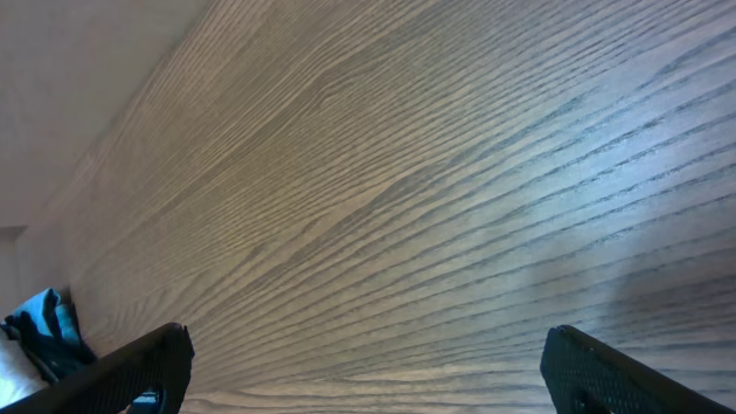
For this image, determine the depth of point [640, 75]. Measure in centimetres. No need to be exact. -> About 17 centimetres
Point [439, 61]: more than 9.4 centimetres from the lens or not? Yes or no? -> Yes
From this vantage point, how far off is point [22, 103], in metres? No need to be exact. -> About 0.45 metres
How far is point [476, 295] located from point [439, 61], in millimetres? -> About 144 millimetres
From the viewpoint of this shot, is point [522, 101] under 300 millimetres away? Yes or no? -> Yes
